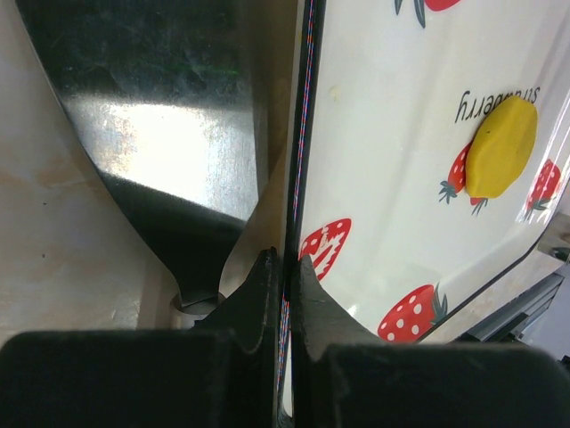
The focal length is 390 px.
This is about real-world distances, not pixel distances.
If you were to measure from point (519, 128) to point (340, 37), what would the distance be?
17.7 cm

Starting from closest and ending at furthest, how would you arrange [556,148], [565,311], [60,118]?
[60,118] → [556,148] → [565,311]

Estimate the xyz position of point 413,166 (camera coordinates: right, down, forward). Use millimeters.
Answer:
(65, -24, 194)

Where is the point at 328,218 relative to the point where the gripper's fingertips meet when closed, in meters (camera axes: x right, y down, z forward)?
(0.019, -0.018, 0.016)

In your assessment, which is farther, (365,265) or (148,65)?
(365,265)

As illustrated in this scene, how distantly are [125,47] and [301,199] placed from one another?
0.073 metres

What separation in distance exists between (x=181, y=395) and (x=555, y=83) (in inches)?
13.03

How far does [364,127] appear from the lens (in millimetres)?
156

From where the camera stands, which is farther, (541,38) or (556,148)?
(556,148)

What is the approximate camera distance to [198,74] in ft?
0.332

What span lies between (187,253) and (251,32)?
68 millimetres

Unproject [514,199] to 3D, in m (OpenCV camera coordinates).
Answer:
(0.193, -0.012, 0.323)

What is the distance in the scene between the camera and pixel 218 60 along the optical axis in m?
0.103

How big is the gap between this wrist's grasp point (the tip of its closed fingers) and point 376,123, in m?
0.070

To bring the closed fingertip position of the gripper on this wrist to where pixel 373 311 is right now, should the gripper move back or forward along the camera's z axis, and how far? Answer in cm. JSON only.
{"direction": "forward", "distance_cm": 8.5}

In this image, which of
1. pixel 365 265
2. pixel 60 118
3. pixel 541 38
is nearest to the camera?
pixel 60 118

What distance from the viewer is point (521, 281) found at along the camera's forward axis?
0.499 meters

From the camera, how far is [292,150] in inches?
5.19

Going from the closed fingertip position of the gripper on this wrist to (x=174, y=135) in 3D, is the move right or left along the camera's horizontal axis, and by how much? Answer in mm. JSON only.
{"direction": "left", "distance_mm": 29}

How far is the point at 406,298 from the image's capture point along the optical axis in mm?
260

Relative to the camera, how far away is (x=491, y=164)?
24.0 centimetres

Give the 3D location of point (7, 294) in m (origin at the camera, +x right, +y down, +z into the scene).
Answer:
(-0.069, 0.020, 0.095)

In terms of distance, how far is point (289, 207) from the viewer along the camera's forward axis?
0.135 m

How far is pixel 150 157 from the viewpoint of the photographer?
0.102 metres

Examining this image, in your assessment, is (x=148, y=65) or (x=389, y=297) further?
(x=389, y=297)

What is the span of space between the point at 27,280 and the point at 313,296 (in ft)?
0.239

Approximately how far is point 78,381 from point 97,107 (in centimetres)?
7.4
